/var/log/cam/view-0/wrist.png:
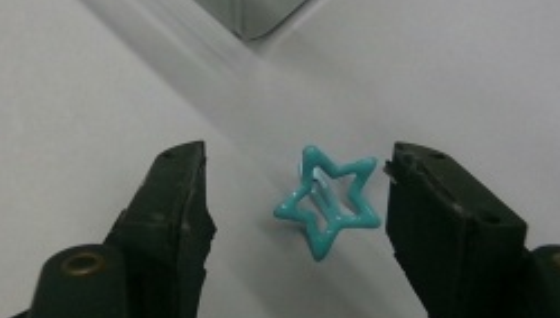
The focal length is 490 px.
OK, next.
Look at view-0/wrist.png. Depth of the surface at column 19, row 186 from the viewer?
13 cm
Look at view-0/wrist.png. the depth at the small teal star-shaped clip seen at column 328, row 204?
13 cm
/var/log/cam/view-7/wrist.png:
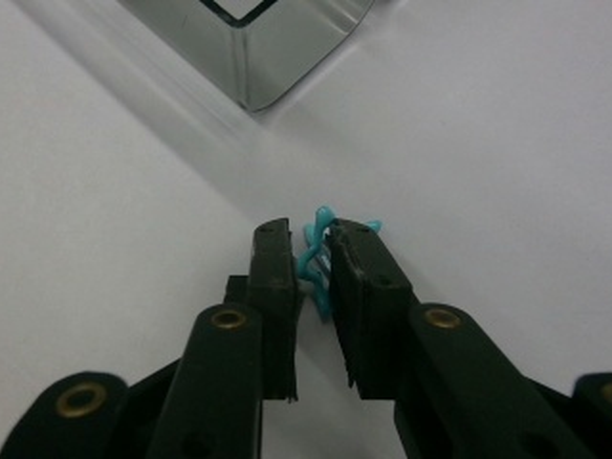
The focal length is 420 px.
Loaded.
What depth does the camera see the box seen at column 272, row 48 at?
10 cm
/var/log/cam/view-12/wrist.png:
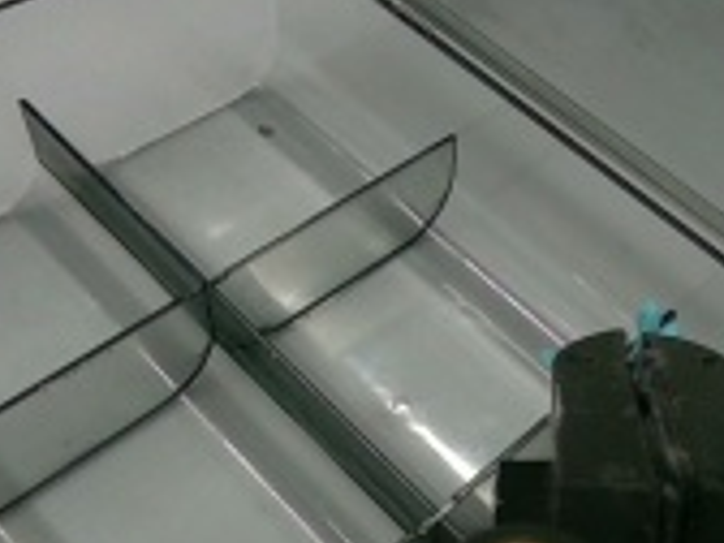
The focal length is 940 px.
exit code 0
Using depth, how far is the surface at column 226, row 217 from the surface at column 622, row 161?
9 cm
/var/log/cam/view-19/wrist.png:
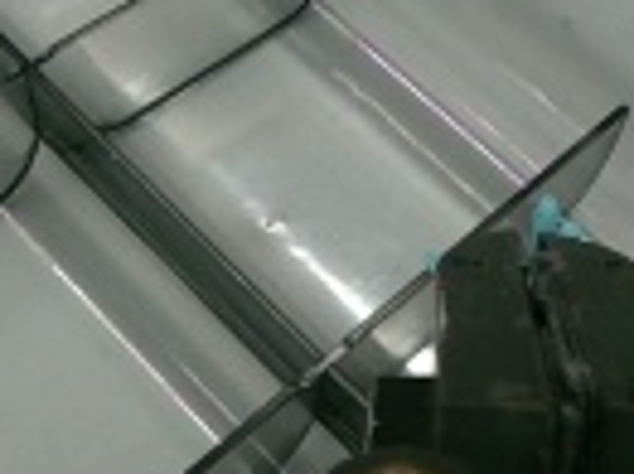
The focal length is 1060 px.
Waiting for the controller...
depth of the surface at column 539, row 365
8 cm
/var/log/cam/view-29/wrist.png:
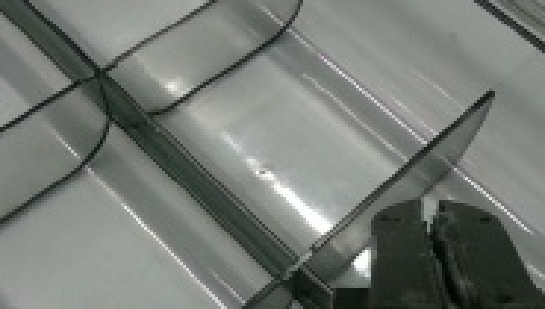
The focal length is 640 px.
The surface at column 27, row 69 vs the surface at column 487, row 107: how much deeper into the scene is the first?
3 cm
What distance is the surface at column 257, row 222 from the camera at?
13 cm
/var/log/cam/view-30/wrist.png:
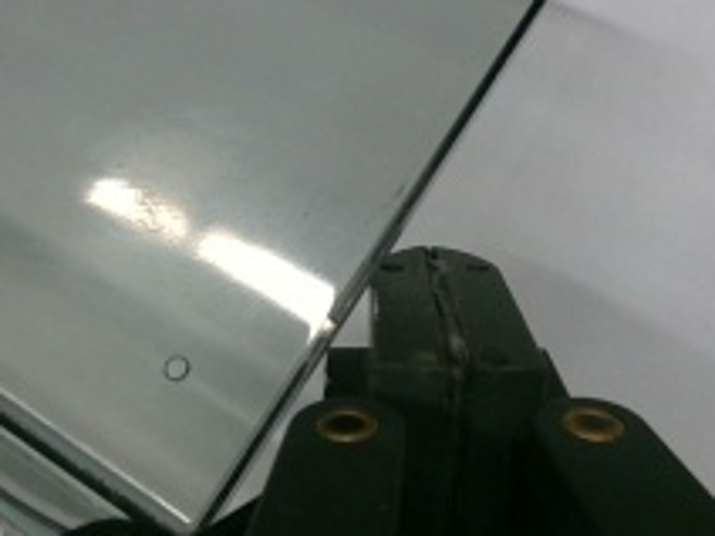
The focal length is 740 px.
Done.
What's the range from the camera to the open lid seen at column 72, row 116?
15 cm
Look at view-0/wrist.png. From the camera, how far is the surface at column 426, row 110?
14 cm
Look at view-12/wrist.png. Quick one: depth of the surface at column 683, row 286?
20 cm
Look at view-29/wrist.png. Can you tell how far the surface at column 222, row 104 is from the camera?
17 cm
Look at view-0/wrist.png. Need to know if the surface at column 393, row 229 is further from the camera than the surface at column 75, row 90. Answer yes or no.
no
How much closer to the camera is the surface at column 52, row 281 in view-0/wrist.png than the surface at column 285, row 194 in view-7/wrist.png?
6 cm
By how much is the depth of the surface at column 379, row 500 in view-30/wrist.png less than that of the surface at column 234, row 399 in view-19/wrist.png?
9 cm
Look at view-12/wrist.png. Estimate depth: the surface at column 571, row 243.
21 cm
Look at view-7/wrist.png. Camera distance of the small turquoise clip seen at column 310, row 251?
10 cm
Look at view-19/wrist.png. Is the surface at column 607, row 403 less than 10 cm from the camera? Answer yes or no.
yes
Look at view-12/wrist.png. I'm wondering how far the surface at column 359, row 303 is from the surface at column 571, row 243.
5 cm
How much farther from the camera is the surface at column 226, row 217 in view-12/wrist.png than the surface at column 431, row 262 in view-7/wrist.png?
9 cm
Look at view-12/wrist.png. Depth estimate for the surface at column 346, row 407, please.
18 cm
